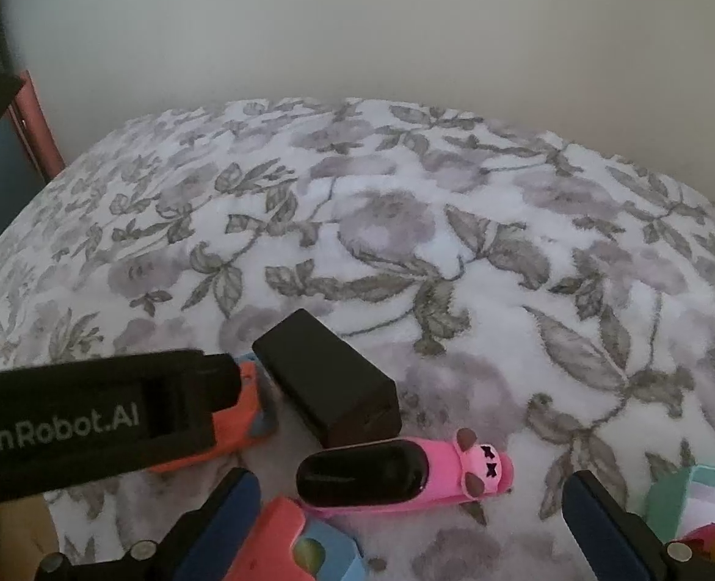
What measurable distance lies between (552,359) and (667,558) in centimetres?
11.0

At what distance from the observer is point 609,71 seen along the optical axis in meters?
0.245

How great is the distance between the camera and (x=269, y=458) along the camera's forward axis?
14.0 centimetres

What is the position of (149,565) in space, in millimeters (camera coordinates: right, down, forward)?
(-46, 53, 54)

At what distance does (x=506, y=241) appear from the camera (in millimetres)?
184

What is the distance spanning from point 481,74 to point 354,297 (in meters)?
0.286

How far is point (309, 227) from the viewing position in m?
0.226

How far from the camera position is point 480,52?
305 millimetres

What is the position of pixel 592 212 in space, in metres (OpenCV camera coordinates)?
(0.151, -0.059, 0.211)

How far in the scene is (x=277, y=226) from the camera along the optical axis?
234mm

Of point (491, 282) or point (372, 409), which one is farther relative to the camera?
point (491, 282)

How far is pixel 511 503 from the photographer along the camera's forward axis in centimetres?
11.2

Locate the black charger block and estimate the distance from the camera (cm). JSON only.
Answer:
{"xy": [327, 384], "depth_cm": 11.6}

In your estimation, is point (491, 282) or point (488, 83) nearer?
point (491, 282)

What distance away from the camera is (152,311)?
210mm

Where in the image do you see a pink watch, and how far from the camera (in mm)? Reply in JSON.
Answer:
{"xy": [401, 469], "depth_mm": 83}

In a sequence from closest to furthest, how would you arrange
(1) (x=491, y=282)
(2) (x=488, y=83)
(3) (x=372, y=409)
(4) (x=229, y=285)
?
(3) (x=372, y=409) < (1) (x=491, y=282) < (4) (x=229, y=285) < (2) (x=488, y=83)

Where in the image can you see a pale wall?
[401, 24]

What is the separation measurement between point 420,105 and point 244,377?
1.037 feet

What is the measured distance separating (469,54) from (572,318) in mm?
296
